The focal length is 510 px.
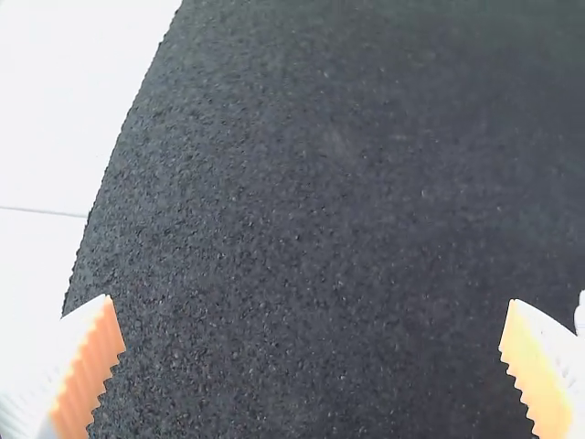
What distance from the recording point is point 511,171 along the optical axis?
25.5 centimetres

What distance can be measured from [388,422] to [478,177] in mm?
134

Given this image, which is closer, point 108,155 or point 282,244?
point 282,244

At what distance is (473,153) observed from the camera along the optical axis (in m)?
0.260

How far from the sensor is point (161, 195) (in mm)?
245

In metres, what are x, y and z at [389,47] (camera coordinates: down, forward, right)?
(-0.116, 0.301, 0.048)

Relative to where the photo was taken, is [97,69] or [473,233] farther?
[97,69]

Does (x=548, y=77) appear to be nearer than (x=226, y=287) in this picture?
No

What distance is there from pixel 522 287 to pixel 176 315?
16.2 centimetres

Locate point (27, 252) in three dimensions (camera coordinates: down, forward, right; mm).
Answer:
(14, 244, -165)

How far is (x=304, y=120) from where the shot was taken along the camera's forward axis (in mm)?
269

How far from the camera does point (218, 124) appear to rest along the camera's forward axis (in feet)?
0.877

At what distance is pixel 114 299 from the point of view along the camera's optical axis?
0.218m

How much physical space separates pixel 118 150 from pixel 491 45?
0.821 feet

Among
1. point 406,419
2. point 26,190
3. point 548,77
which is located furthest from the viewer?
point 548,77

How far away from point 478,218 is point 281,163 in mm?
104

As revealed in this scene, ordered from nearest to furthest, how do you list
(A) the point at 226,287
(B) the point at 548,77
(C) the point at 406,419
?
1. (C) the point at 406,419
2. (A) the point at 226,287
3. (B) the point at 548,77

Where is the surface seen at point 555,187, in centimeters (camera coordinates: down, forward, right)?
(-2.3, 25.1, 13.4)

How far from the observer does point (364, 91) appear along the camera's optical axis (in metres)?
0.280

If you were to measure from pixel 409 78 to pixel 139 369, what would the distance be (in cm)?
22.0

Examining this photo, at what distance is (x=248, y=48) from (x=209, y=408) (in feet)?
0.704

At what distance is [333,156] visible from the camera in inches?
10.12

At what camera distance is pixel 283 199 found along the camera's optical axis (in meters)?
0.244
